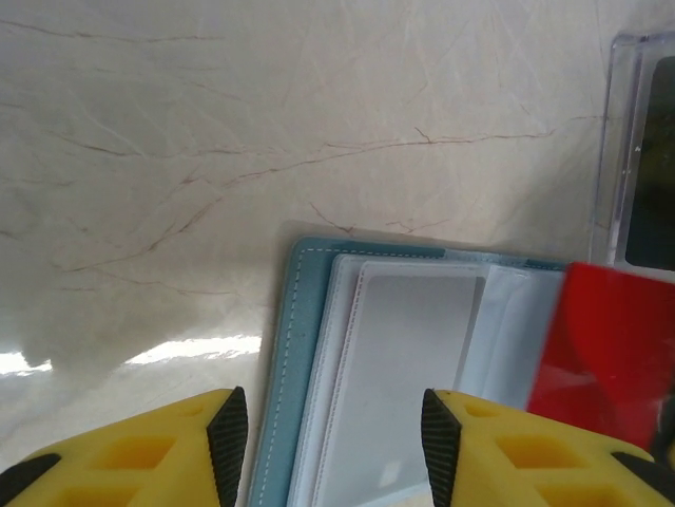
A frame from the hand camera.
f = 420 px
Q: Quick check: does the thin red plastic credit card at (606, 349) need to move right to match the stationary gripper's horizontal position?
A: Nope.
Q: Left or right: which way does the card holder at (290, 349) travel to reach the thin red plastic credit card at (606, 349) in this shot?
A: Right.
